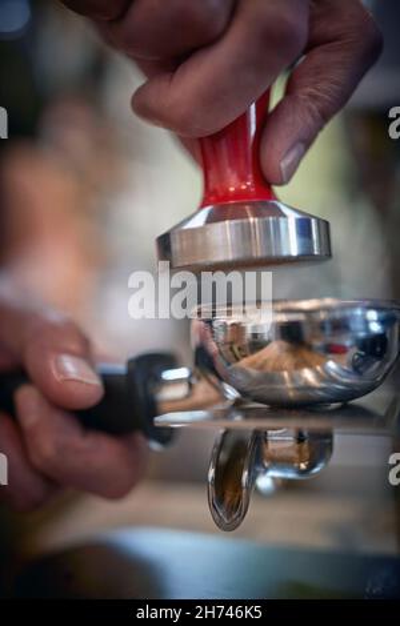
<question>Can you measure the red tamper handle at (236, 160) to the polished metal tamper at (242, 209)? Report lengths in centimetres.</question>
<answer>2.1cm.</answer>
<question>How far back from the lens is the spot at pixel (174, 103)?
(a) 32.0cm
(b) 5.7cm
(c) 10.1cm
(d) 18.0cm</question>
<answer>a</answer>
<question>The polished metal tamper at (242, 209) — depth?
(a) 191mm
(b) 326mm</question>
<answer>b</answer>
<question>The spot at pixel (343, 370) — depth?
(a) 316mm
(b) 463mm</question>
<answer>a</answer>
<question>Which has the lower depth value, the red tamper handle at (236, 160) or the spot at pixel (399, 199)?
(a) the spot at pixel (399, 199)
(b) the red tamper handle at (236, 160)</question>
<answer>b</answer>
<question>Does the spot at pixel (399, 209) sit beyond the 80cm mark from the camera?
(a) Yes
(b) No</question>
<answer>b</answer>
